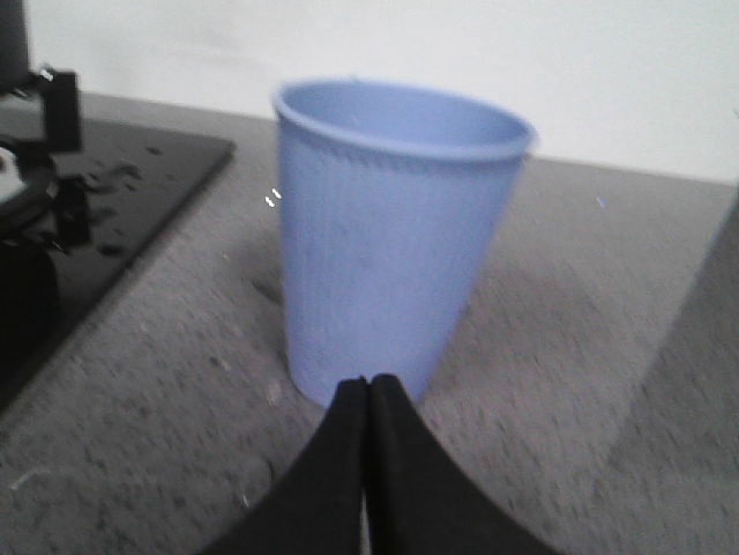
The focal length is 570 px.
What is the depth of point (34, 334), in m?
0.219
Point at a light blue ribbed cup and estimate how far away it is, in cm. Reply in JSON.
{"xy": [398, 174], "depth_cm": 15.5}
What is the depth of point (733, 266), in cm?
40.6
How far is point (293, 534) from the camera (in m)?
0.064
